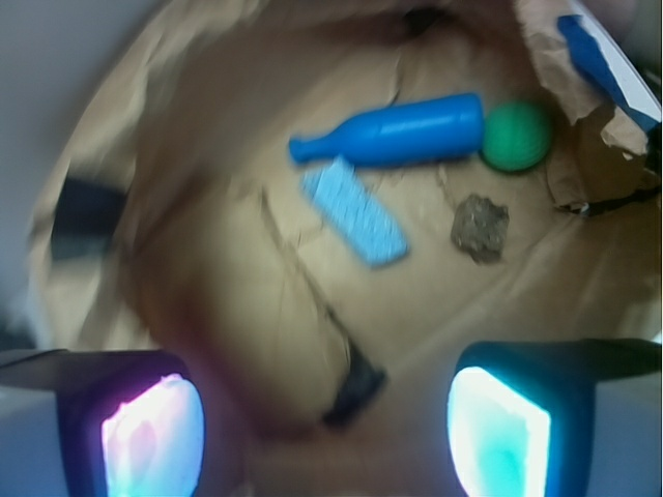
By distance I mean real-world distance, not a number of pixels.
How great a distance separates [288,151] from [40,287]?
0.15 m

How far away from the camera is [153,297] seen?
224 millimetres

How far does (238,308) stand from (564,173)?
0.21m

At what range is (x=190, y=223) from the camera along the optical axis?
0.22 metres

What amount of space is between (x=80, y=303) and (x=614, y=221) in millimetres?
239

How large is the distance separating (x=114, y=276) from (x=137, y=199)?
9.4 cm

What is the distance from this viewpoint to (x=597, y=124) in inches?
4.77

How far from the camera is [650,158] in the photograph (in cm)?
9.9

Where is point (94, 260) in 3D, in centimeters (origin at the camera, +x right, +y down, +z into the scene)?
(-8.5, 0.3, 12.8)

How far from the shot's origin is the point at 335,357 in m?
0.21

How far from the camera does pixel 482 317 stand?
0.20 m

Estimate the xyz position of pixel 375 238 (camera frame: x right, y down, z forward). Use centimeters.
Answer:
(3.4, -0.8, 19.2)

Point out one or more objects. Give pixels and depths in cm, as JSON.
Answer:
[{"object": "light blue flat rectangle", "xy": [354, 213], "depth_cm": 19.3}, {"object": "green ball", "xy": [517, 136], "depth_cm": 18.5}, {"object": "brown paper container", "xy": [208, 154], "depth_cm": 21.8}, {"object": "blue bottle toy", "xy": [400, 133], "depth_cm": 18.5}]

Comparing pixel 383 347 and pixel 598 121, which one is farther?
pixel 383 347

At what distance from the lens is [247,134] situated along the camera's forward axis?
0.22 m

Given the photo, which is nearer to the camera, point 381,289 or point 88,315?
point 88,315

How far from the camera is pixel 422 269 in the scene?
0.21 metres
